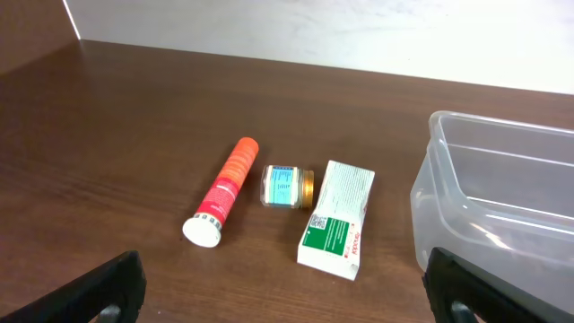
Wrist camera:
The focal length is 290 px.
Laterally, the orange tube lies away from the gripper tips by six centimetres left.
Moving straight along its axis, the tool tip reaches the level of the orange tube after seventeen centimetres.
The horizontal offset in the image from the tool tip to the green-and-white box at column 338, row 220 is five centimetres right.
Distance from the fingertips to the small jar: nineteen centimetres.
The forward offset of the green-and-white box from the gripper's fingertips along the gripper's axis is fourteen centimetres.
